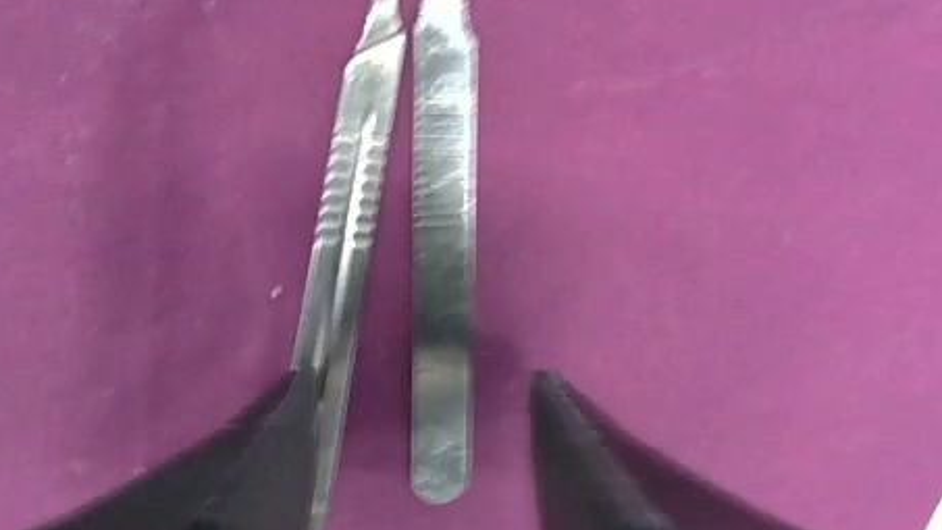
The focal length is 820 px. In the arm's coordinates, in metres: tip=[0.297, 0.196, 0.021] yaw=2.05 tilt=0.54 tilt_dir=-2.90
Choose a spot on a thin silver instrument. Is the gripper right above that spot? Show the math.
Thin silver instrument: pixel (443, 40)
Where the gripper would land: (417, 370)
Error right in the image: about 0.004 m
Error up in the image: about 0.061 m
Image right, in the arm's axes = (cos(yaw), sin(yaw)) = (cos(2.05), sin(2.05)) = (-0.461, 0.887)
Image up, in the arm's axes = (-sin(yaw), cos(yaw)) = (-0.887, -0.461)
Move = error right * image right + error up * image up = 0.004 * (-0.461, 0.887) + 0.061 * (-0.887, -0.461) = (-0.056, -0.025) m
New position = tip + move = (0.297, 0.196) + (-0.056, -0.025) = (0.241, 0.171) m
Distance to move = sqrt((-0.056)^2 + (-0.025)^2) = 0.061 m
Lined up (within 0.02 m)? 0.061 >= 0.02, so no
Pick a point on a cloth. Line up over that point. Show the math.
Cloth: pixel (55, 15)
Where the gripper would land: (417, 370)
Error right in the image: about -0.056 m
Error up in the image: about 0.066 m
Image right, in the arm's axes = (cos(yaw), sin(yaw)) = (cos(2.05), sin(2.05)) = (-0.461, 0.887)
Image up, in the arm's axes = (-sin(yaw), cos(yaw)) = (-0.887, -0.461)
Move = error right * image right + error up * image up = -0.056 * (-0.461, 0.887) + 0.066 * (-0.887, -0.461) = (-0.033, -0.080) m
New position = tip + move = (0.297, 0.196) + (-0.033, -0.080) = (0.264, 0.116) m
Distance to move = sqrt((-0.033)^2 + (-0.080)^2) = 0.087 m
Lined up before moving (within 0.02 m)? 0.087 >= 0.02, so no
